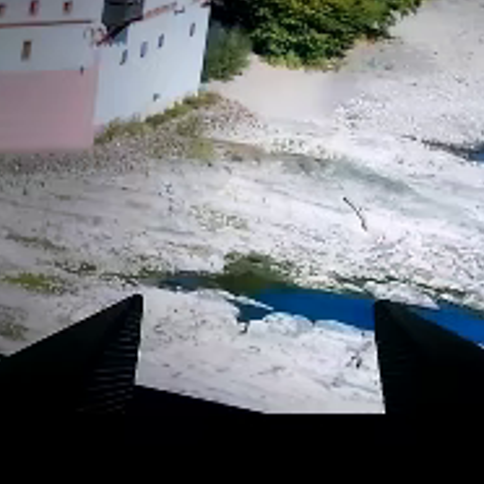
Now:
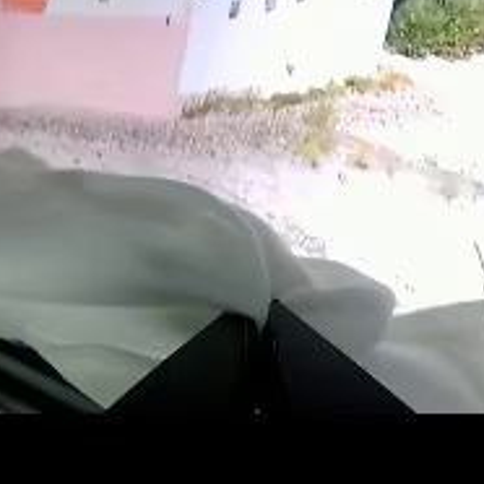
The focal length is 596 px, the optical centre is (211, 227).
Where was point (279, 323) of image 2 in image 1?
on the gripper
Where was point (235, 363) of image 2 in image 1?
on the gripper
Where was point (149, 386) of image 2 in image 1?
on the gripper
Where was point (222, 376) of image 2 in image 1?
on the gripper
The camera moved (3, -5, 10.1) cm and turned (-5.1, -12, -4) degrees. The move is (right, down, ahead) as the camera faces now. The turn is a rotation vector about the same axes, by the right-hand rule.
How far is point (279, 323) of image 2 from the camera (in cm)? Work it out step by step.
Match in image 1: it moves with the camera, so can't triangulate
Depth ≈ 14.2 cm
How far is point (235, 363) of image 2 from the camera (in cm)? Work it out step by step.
Match in image 1: it moves with the camera, so can't triangulate
Depth ≈ 12.4 cm
